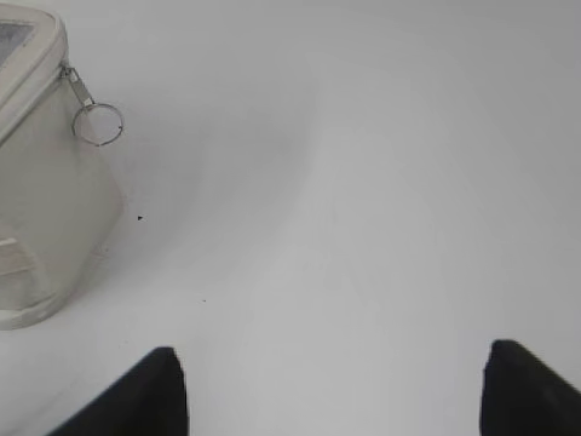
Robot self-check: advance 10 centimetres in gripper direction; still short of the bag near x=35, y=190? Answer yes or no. yes
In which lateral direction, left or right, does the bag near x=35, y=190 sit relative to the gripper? left
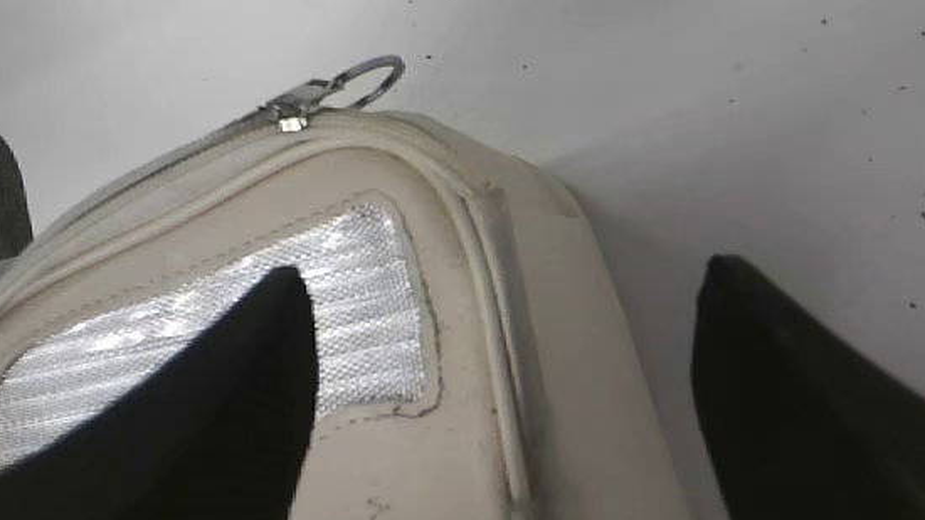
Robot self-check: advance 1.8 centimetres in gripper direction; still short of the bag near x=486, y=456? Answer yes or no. yes
